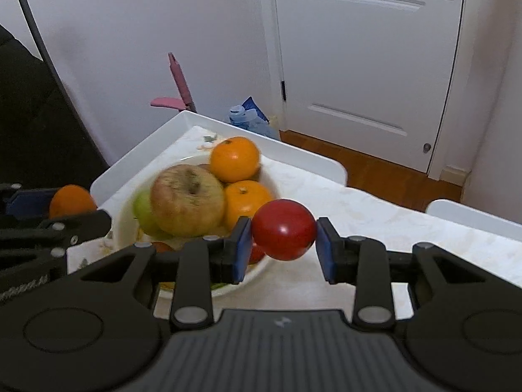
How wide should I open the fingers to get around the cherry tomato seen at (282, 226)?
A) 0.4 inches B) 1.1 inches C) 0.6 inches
B
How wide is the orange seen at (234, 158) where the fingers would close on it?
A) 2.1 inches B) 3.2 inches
A
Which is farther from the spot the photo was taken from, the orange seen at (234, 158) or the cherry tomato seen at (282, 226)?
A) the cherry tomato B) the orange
B
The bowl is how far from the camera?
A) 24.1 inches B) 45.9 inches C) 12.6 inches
C
